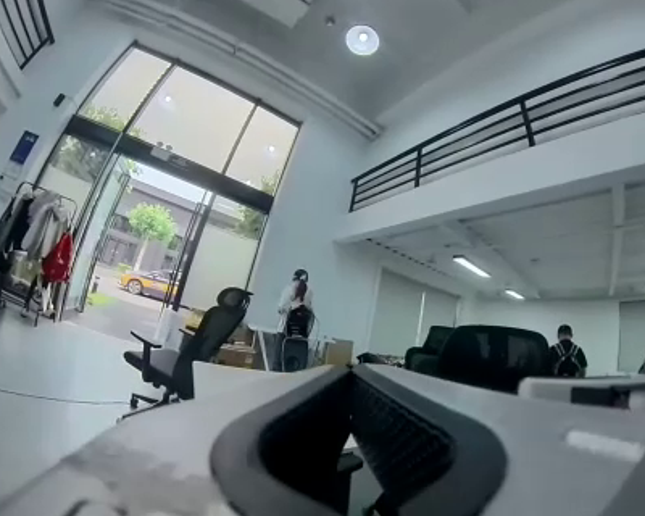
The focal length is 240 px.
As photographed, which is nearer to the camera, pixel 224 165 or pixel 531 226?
pixel 531 226

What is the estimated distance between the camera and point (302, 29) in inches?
124.91

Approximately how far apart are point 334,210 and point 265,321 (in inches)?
85.19

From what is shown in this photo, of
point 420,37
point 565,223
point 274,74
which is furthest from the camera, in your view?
point 274,74

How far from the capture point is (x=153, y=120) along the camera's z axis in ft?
10.000

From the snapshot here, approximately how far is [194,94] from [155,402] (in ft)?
14.124

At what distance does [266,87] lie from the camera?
12.082ft

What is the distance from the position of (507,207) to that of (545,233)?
4.240 ft

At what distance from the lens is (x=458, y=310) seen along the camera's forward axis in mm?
5781

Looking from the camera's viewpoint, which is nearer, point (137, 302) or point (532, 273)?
point (137, 302)

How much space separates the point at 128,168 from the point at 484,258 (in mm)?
5846

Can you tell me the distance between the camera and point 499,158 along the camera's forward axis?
73.64 inches

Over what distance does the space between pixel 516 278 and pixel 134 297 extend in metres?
6.640

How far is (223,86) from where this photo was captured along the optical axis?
356.8 centimetres

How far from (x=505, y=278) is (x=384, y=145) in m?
3.523

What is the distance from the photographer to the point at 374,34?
8.624ft

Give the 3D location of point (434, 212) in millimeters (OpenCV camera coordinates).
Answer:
(1206, -492, 2421)

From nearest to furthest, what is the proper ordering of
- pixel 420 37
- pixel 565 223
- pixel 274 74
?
pixel 565 223
pixel 420 37
pixel 274 74

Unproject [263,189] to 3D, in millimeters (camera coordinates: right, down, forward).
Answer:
(-978, -1118, 3869)

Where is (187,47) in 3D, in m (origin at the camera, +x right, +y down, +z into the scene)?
(-2.315, -3.420, 2.973)

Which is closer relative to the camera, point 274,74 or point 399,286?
point 274,74

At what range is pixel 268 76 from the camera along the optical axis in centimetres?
353.6

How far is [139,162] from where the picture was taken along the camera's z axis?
2.959 meters
